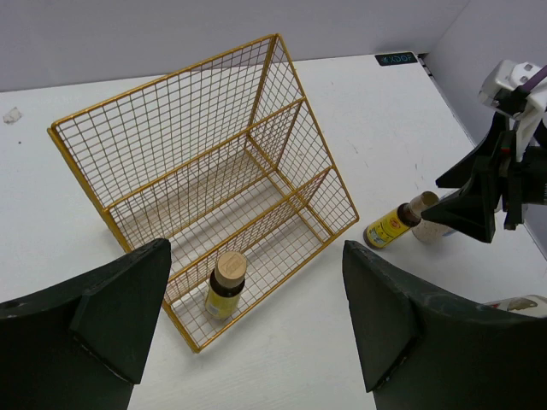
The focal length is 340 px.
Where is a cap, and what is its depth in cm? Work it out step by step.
Pixel: (231, 268)
Endpoints: (226, 287), (235, 252)
Span in pixels = sqrt((235 - 226)^2 + (287 - 252)^2) = 36 px
Actual span ≈ 3.4 cm
Depth = focal length * actual span / span in pixels = 340 * 3.4 / 36 = 32.1 cm
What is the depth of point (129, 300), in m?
0.11
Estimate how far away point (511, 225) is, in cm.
33.6
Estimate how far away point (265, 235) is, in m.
0.51
